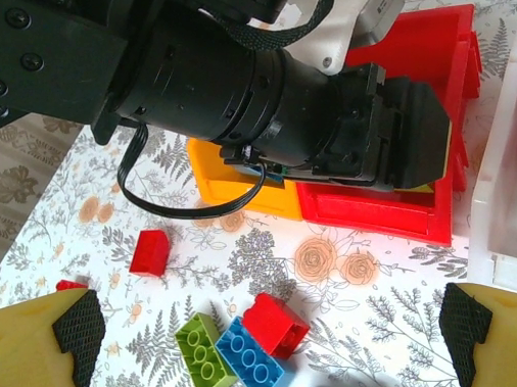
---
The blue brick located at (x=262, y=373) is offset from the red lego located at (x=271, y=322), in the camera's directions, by 7 millimeters to the left, 40 millimeters down and 2 millimeters back.
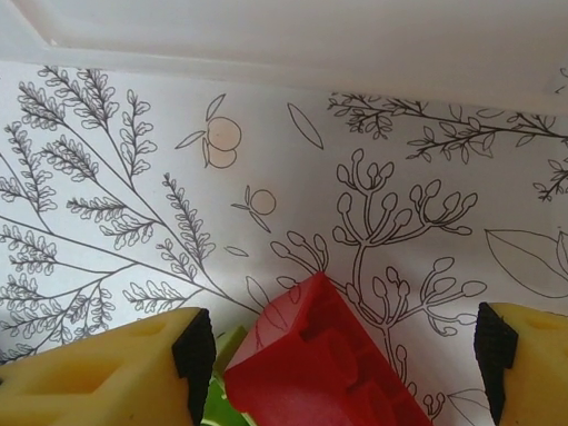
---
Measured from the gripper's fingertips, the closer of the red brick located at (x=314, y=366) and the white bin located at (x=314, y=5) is the red brick.
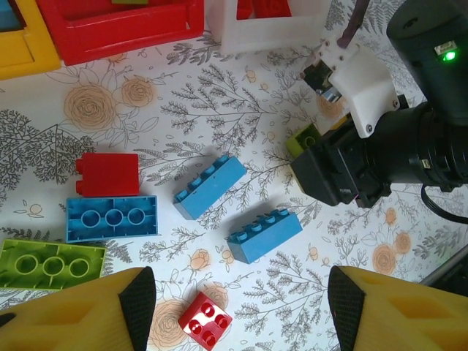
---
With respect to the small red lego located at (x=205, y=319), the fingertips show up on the right side of the frame.
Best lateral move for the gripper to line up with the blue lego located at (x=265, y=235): right.
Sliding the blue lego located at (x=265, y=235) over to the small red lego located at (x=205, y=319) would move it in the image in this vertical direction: down.
